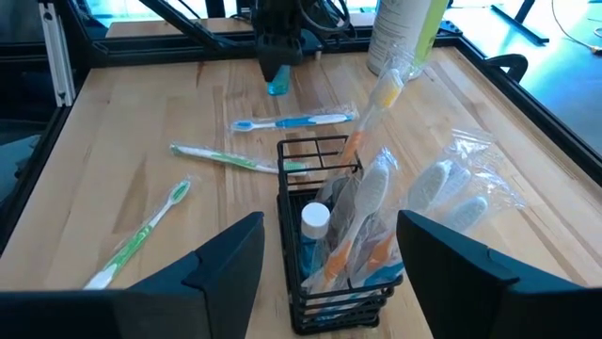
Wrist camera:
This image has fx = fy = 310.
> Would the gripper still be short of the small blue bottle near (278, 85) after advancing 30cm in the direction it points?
yes
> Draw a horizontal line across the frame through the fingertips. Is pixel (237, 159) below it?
no
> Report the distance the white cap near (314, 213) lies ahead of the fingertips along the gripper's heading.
11.9cm
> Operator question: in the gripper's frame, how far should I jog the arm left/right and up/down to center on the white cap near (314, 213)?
0.5cm to the left / 6.3cm down
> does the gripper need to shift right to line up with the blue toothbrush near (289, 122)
no
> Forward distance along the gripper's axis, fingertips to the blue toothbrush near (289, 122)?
35.9cm
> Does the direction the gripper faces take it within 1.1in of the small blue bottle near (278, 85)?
no
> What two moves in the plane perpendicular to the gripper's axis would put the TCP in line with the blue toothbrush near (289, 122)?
3.8cm to the left / 4.1cm down
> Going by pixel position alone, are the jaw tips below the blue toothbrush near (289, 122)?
yes
